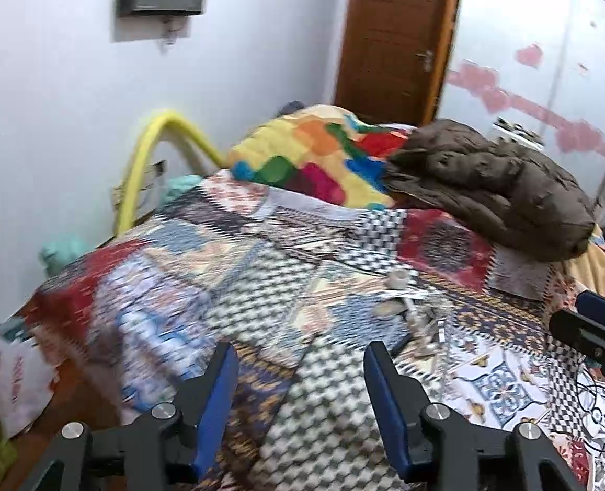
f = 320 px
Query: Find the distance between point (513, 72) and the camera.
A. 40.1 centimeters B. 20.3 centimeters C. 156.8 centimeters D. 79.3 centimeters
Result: C
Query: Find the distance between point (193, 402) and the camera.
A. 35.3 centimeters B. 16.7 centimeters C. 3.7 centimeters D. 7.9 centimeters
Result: D
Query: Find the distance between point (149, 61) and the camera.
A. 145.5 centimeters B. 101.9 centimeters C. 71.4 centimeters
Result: B
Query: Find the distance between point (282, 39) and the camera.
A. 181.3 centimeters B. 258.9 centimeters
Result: A
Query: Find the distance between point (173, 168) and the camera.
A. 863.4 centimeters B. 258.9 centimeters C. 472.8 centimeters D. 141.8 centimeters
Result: D
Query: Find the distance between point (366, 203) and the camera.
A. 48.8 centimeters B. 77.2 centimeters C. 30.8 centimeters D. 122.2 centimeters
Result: B
